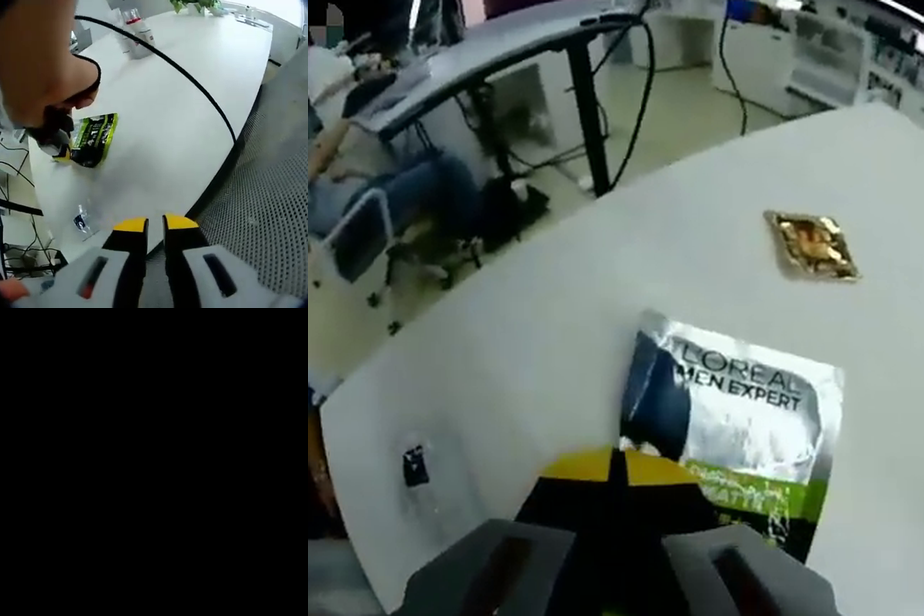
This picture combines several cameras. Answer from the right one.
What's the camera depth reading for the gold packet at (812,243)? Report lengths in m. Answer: Measured from the camera, the gold packet at (812,243) is 0.178 m away.
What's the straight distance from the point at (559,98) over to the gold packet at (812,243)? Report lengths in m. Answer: The straight-line distance between the point at (559,98) and the gold packet at (812,243) is 1.598 m.
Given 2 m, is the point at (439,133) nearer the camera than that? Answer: yes
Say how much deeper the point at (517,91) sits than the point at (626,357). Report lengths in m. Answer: Taking the point at (626,357) as the reference, the point at (517,91) is farther away by 1.054 m.
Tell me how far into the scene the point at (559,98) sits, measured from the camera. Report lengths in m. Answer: The camera is separated from the point at (559,98) by 1.291 m.
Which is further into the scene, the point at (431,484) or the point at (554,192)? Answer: Of the point at (431,484) and the point at (554,192), the more distant from the viewpoint is the point at (554,192).
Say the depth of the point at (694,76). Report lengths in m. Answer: The distance between the lens and the point at (694,76) is 2.300 m.
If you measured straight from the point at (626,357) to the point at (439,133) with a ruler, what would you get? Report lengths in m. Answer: The distance from the point at (626,357) to the point at (439,133) is 1.431 m.
